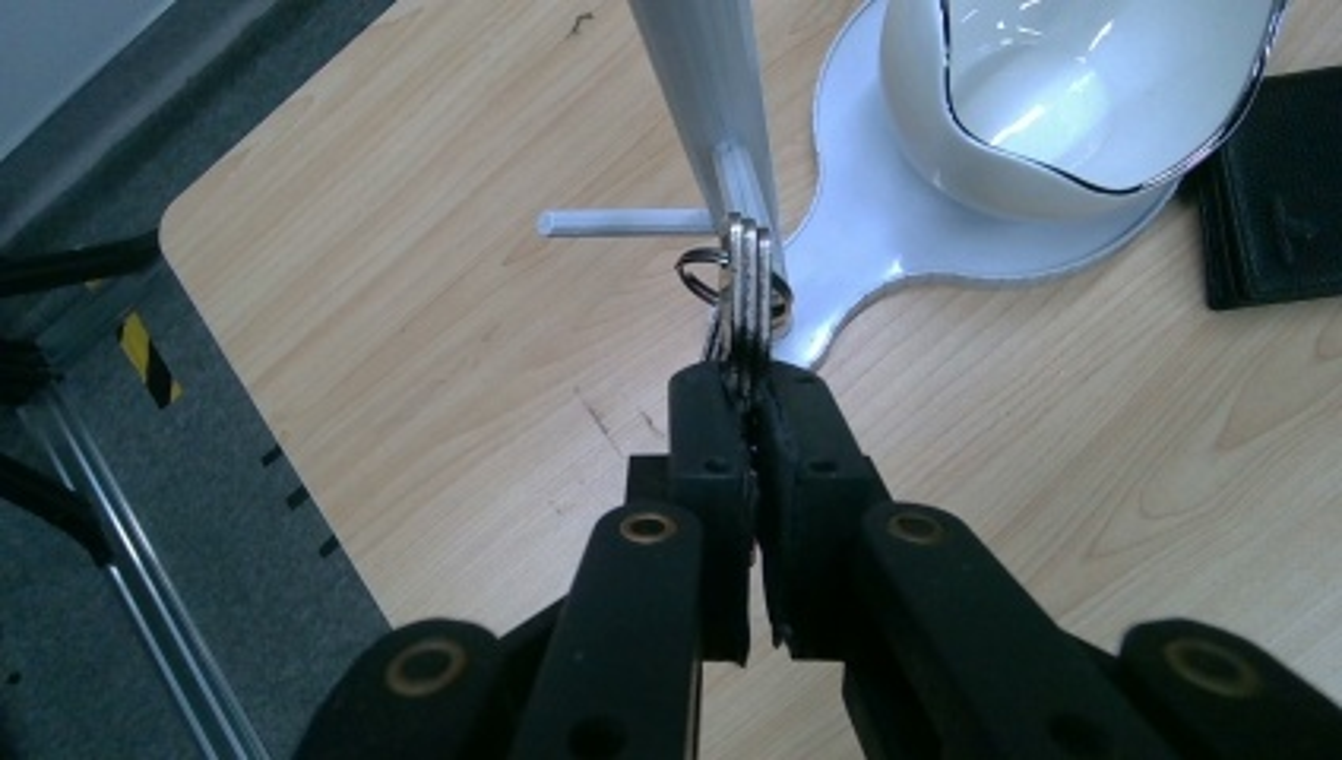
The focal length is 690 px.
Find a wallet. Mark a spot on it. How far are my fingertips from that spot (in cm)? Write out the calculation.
Where the fingertips would meet: at (733, 419), depth ≈ 11.2 cm
Wallet: at (1270, 182), depth ≈ 27.7 cm
Ahead = object depth - fingertip depth = 27.7 - 11.2 = 16.5 cm
Right of the fingertips ≈ 23.5 cm
Down from the fingertips ≈ -8.7 cm
Straight-line distance = √(ahead² + right² + down²) = √(16.5² + 23.5² + (-8.7)²) = 30.0 cm
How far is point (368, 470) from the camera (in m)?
0.358
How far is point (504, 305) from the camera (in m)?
0.358
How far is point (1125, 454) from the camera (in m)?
0.292
